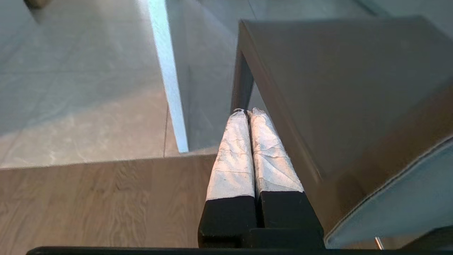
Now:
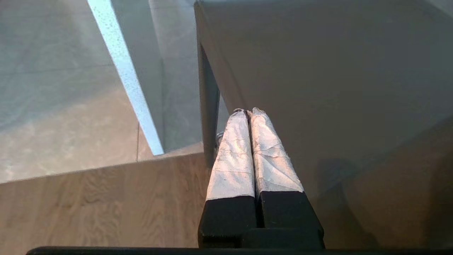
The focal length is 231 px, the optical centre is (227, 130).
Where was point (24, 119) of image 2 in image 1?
[66, 112]
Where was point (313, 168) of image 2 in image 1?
[336, 152]
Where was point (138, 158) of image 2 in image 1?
[165, 154]
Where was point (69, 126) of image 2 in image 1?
[104, 121]
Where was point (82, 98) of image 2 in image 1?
[116, 97]
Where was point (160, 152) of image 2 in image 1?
[186, 150]
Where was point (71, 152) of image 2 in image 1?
[105, 144]
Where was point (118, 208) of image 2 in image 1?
[146, 197]
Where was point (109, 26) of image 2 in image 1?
[162, 35]
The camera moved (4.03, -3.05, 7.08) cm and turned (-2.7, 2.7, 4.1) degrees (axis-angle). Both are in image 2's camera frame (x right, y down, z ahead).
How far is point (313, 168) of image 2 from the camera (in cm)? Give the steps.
Same point in image 1: (336, 152)
Lens distortion: small
Corrected for the turn = (336, 152) rotated by (2.7, -2.7, -4.1) degrees = (324, 133)
Shift in y = 133 − 168 = -35 px
Pixels from centre = 133 − 130 = 3 px
Depth = (focal length × move down − pixels from centre × move ahead) / shift = (231 × (-3.05) − 3 × 7.08) / (-35) = (-704.55 − 21.24) / (-35) = -725.79 / (-35) = 20.7 cm
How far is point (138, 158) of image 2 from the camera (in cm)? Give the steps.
Same point in image 1: (165, 154)
Lens distortion: small
Corrected for the turn = (165, 154) rotated by (2.7, -2.7, -4.1) degrees = (155, 148)
Shift in x = 155 − 138 = 17 px
Pixels from centre = 155 − 227 = -72 px
Depth = (focal length × move right − pixels from centre × move ahead) / shift = (231 × 4.03 − (-72) × 7.08) / 17 = (930.93 − (-509.76)) / 17 = 1440.69 / 17 = 84.7 cm
